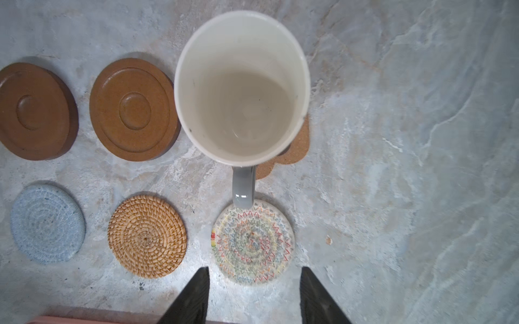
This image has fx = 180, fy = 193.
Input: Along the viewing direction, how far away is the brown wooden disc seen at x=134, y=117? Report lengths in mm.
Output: 220 mm
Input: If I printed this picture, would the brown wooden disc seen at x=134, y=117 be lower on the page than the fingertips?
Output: no
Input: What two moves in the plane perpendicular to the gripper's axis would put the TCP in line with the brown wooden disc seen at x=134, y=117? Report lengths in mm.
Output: 137 mm to the left, 46 mm up
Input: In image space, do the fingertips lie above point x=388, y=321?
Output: yes
